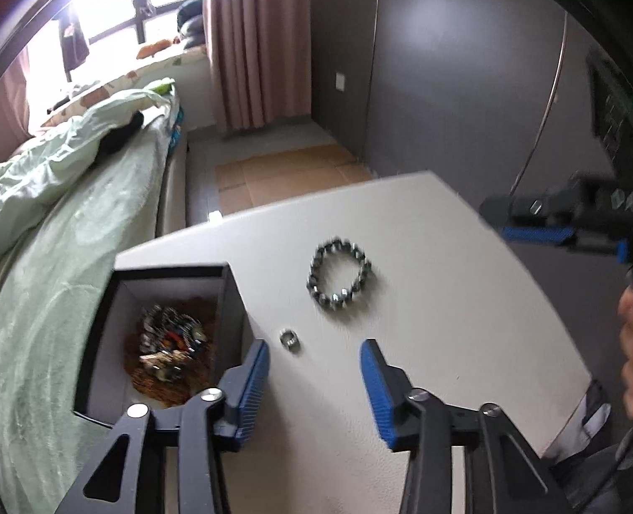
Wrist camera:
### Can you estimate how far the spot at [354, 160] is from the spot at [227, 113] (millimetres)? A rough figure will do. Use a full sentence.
From the spot at [227, 113] to the spot at [354, 160] it is 805 mm.

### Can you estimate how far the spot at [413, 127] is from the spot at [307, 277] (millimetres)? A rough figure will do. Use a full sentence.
From the spot at [307, 277] to the spot at [413, 127] it is 799 mm.

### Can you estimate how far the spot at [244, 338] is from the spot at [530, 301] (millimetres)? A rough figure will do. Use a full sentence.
From the spot at [530, 301] to the spot at [244, 338] it is 283 mm.

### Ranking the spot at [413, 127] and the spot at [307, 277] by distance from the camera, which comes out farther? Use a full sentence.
Between the spot at [413, 127] and the spot at [307, 277], the object deeper in the scene is the spot at [413, 127].

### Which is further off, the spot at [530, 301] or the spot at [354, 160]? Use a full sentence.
Of the spot at [530, 301] and the spot at [354, 160], the one farther from the camera is the spot at [354, 160].

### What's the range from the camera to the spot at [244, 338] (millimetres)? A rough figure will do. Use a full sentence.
Relative to the camera, the spot at [244, 338] sits at a depth of 185 mm.

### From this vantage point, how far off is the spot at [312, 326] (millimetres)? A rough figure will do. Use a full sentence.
In this image, the depth of the spot at [312, 326] is roughly 193 mm.

